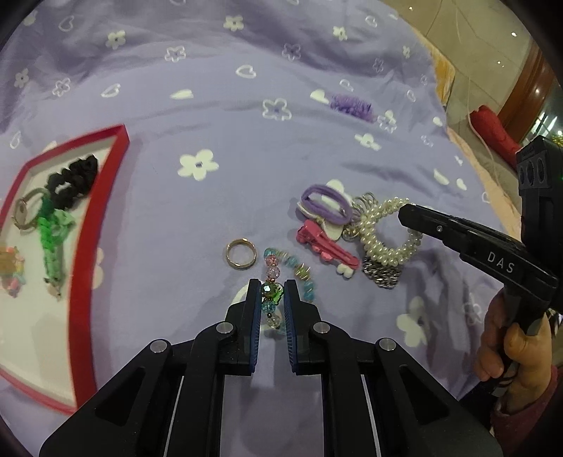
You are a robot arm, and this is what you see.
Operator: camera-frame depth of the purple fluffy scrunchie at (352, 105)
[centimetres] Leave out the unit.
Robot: 29.6
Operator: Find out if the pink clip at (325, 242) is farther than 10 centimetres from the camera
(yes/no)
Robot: yes
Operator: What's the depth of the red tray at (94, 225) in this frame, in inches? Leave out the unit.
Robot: 5.4
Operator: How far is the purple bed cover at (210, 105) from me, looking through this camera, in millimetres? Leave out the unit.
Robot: 251
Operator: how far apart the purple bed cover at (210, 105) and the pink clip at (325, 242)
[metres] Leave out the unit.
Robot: 0.232
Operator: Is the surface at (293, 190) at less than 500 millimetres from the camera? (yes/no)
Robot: yes
